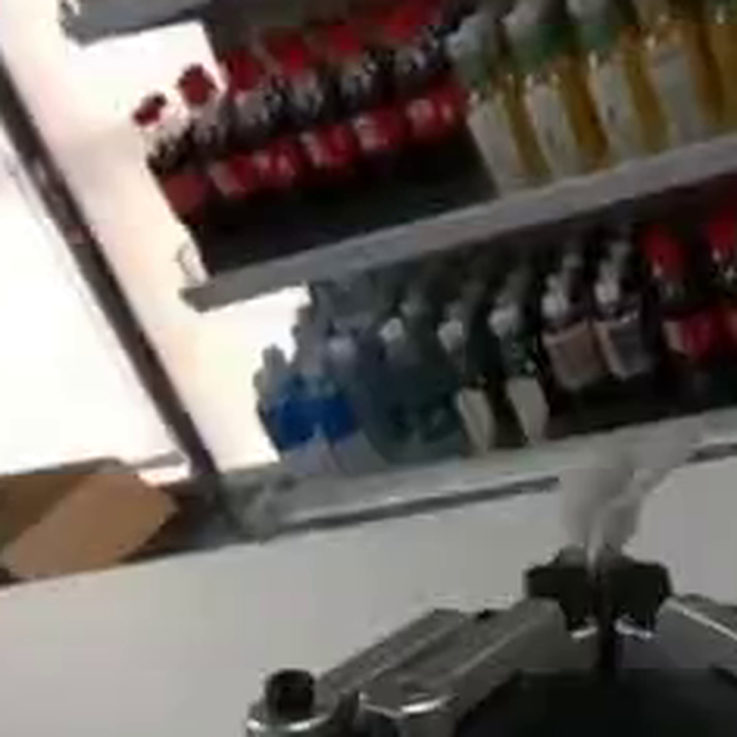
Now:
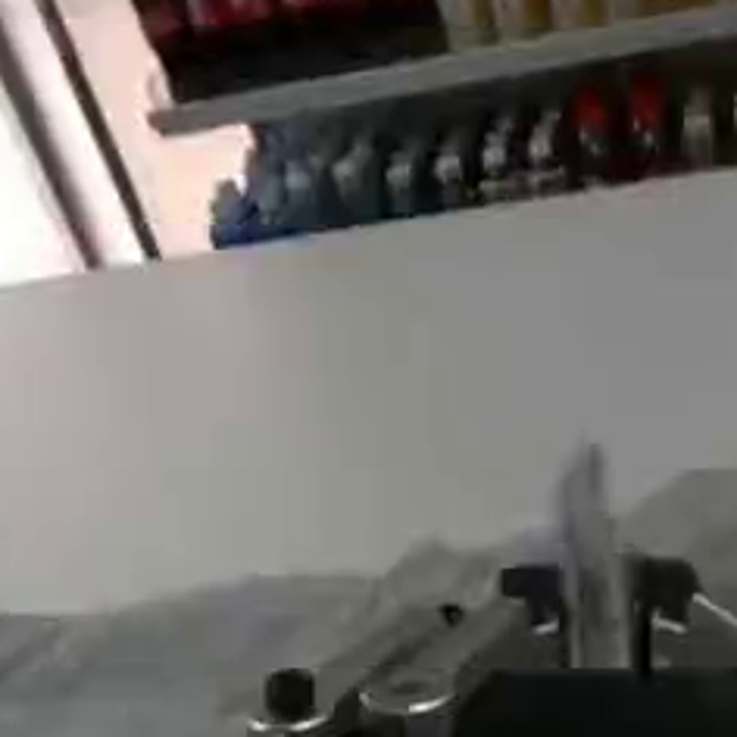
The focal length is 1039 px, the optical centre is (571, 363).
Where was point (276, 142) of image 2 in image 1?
[328, 298]
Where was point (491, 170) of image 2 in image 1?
[553, 320]
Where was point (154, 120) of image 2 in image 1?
[189, 296]
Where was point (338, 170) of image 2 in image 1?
[386, 331]
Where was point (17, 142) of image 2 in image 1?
[87, 304]
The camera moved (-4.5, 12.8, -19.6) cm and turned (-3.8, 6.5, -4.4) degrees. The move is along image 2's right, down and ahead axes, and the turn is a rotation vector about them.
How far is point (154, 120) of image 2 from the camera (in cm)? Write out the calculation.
In image 1: (189, 296)
Lens distortion: small
Corrected for the turn = (189, 296) rotated by (3.8, -6.5, 4.4) degrees = (55, 186)
Parallax in x = 55 - 154 = -99 px
Pixels from centre = 55 - 571 = -516 px
Depth = (focal length * move right - pixels from centre * move ahead) / parallax = (1039 * (-4.5) - (-516) * (-19.6)) / (-99) = (-4675.5 - 10113.6) / (-99) = -14789.1 / (-99) = 149.4 cm
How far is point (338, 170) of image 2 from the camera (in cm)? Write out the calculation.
In image 1: (386, 331)
Lens distortion: small
Corrected for the turn = (386, 331) rotated by (3.8, -6.5, 4.4) degrees = (266, 241)
Parallax in x = 266 - 338 = -72 px
Pixels from centre = 266 - 571 = -305 px
Depth = (focal length * move right - pixels from centre * move ahead) / parallax = (1039 * (-4.5) - (-305) * (-19.6)) / (-72) = (-4675.5 - 5978) / (-72) = -10653.5 / (-72) = 148.0 cm
